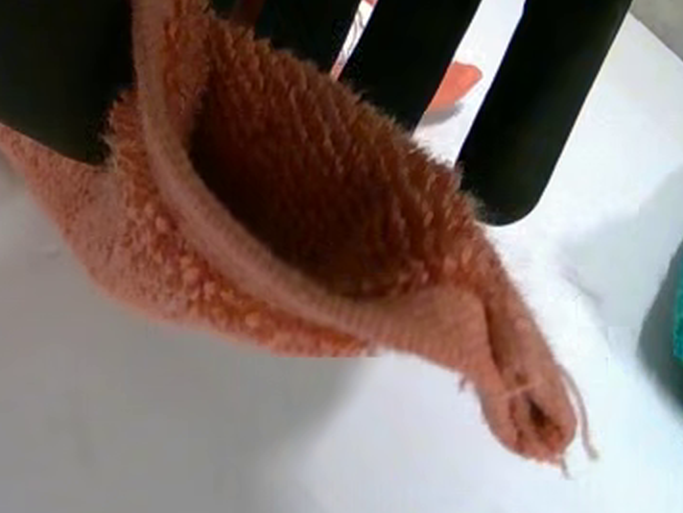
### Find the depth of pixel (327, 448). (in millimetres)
~187 mm

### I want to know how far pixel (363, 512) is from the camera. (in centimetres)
~18.6 cm

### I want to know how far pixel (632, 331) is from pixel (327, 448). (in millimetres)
~153 mm

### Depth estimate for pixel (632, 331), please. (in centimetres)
~29.2 cm

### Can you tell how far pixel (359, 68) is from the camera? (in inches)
~5.2 in

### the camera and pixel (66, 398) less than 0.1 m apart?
No

